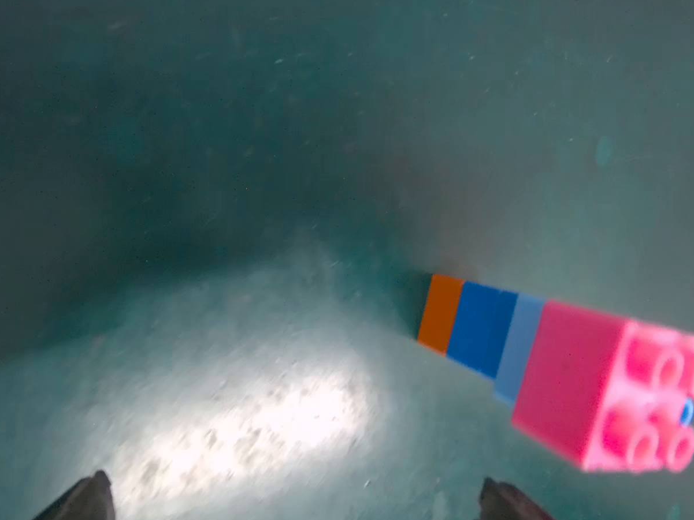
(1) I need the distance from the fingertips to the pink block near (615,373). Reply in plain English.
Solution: The pink block near (615,373) sits 8 centimetres from the gripper's fingertips.
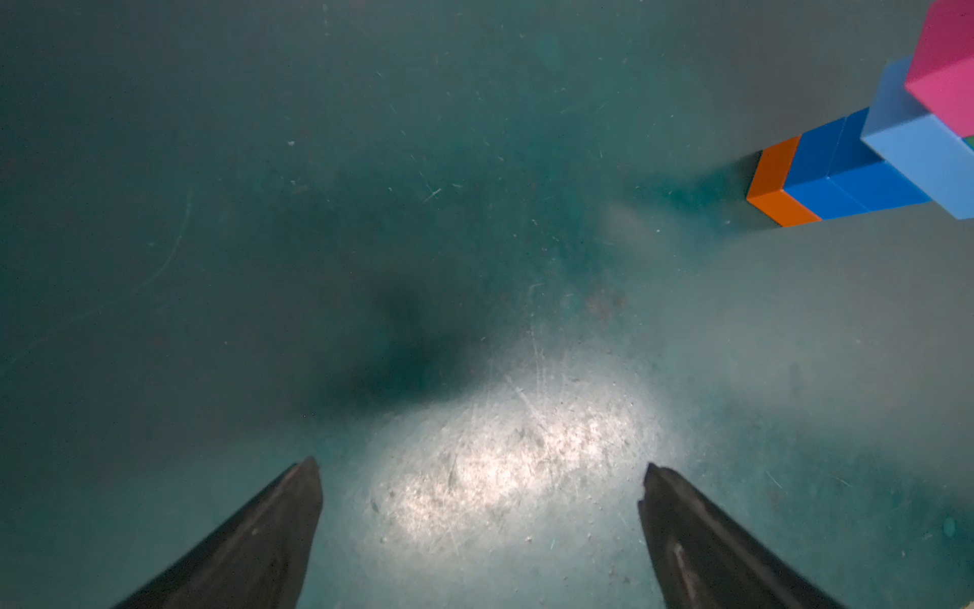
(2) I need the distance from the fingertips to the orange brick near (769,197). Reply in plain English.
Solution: The orange brick near (769,197) sits 20 centimetres from the gripper's fingertips.
